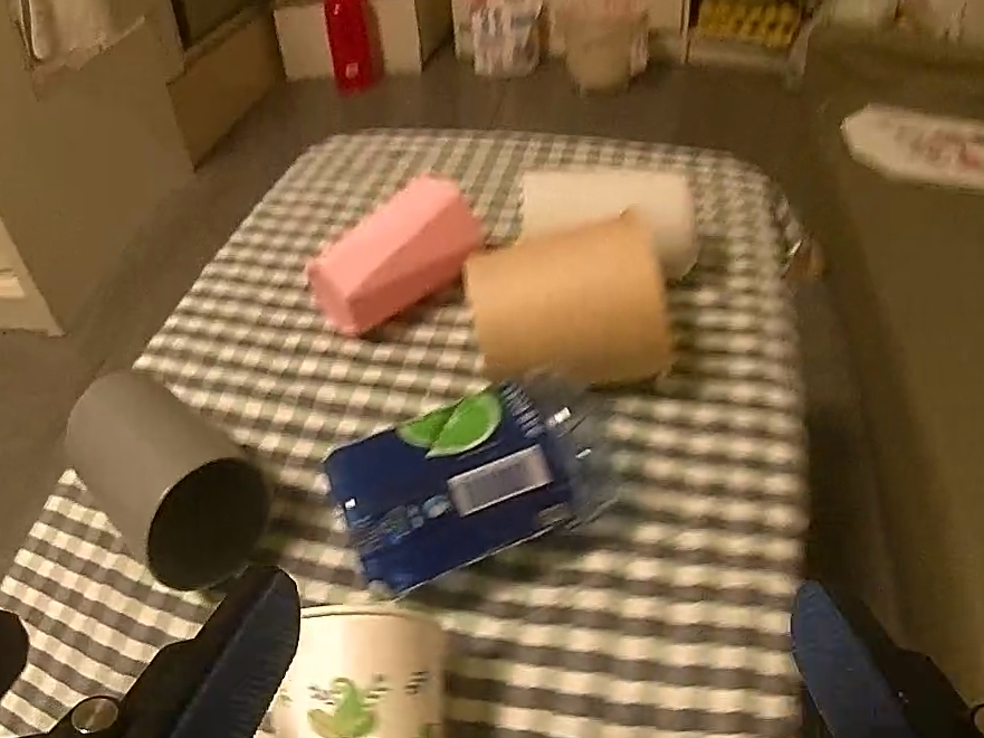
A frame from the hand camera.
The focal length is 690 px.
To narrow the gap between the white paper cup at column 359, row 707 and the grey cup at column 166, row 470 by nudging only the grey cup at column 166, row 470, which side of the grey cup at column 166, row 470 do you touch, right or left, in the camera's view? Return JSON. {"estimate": "left"}
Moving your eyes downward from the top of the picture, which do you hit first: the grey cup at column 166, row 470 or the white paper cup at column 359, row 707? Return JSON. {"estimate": "the grey cup"}
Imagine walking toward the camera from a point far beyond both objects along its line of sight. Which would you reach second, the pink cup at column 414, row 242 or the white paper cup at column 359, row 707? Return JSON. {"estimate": "the white paper cup"}
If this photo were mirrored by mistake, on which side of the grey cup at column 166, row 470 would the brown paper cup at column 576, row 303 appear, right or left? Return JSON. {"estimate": "left"}
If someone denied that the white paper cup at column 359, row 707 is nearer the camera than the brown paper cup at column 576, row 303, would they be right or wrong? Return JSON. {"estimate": "wrong"}
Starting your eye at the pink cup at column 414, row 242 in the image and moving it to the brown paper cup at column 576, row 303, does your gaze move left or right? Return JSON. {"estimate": "right"}
